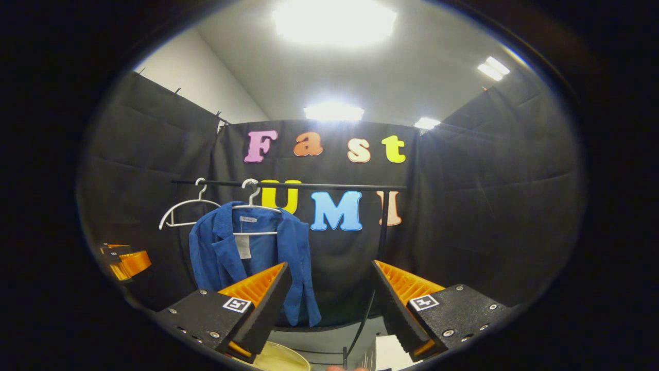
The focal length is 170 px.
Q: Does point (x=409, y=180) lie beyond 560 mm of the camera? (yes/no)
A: yes
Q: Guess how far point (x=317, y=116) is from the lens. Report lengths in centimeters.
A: Roughly 304.5 cm from the viewpoint.
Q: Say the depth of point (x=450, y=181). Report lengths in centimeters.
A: It's 81.9 cm away.
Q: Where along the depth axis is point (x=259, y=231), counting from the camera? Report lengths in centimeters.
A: Somewhere near 49.7 cm.
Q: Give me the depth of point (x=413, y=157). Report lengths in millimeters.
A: About 1216 mm from the camera.
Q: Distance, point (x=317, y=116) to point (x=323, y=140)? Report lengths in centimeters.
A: I get 214.4 cm.
